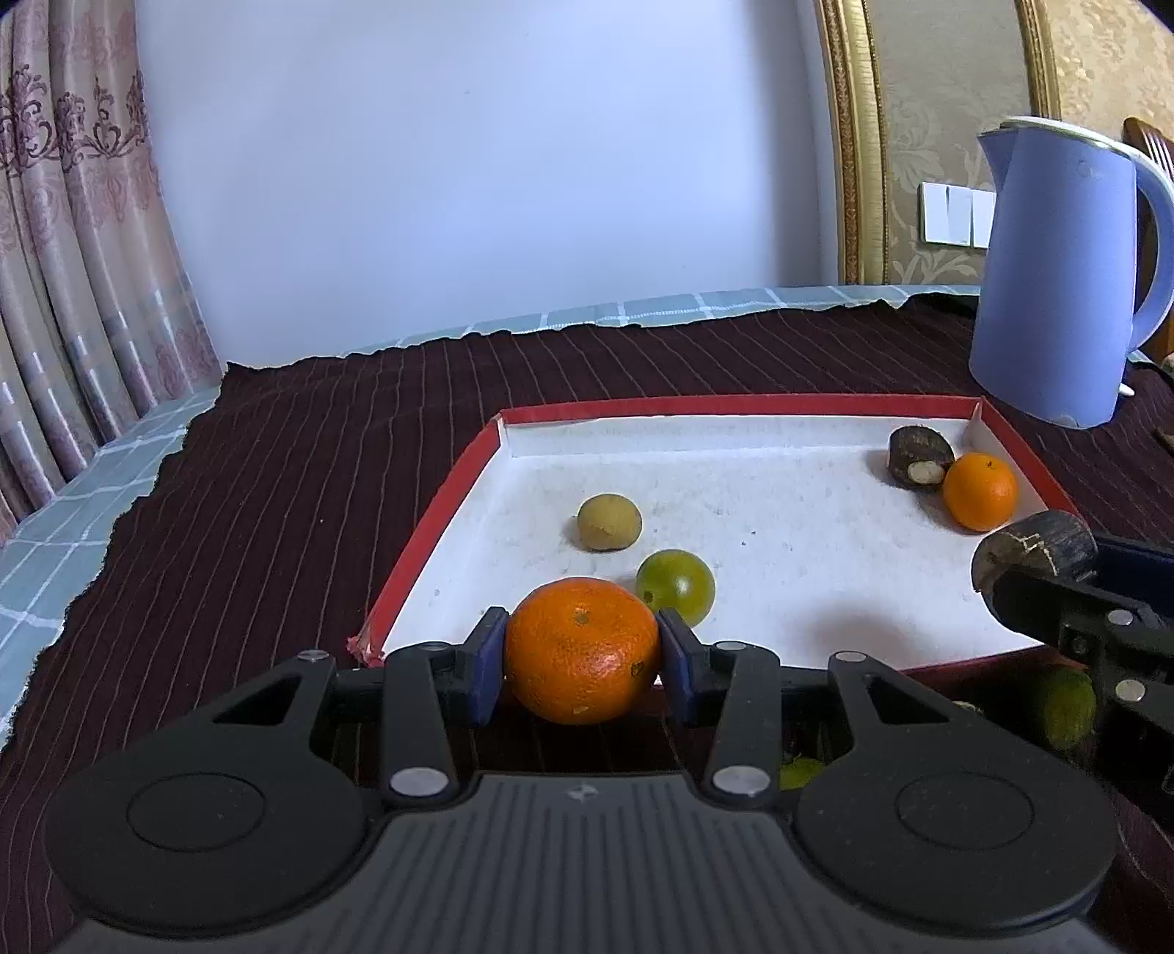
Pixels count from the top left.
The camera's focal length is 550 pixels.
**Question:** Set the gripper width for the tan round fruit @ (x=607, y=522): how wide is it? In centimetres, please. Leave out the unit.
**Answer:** 3.2

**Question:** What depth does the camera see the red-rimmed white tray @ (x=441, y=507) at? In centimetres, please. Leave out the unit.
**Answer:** 27.1

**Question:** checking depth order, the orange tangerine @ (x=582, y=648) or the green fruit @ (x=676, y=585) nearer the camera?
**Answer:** orange tangerine

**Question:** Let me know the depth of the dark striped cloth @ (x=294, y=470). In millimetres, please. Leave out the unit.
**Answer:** 394

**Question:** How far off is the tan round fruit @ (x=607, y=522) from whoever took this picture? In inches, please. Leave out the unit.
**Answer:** 10.1

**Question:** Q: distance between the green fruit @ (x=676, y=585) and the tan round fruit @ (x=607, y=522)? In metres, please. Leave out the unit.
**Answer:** 0.058

